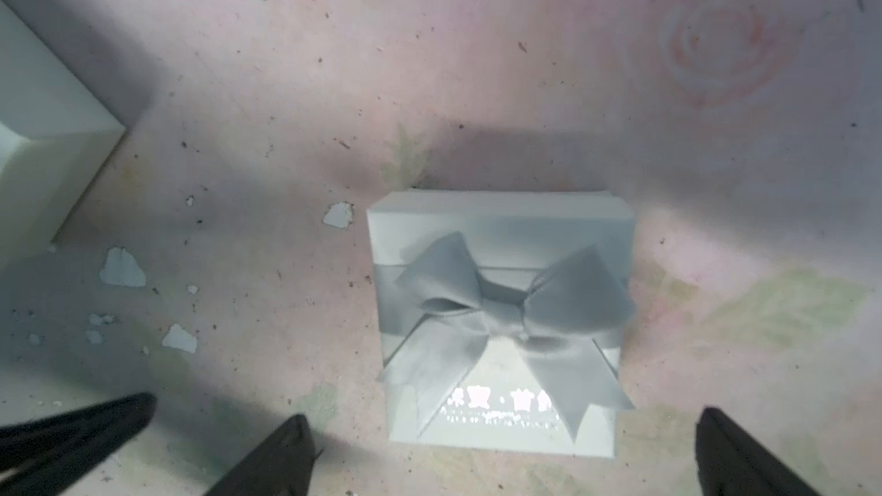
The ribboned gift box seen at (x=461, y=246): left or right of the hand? left
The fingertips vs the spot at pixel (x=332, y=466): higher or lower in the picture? higher
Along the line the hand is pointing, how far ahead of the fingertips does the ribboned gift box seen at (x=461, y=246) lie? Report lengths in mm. 33
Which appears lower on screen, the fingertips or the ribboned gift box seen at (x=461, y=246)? the fingertips
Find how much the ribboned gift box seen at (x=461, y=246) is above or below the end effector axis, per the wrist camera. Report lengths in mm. up 28
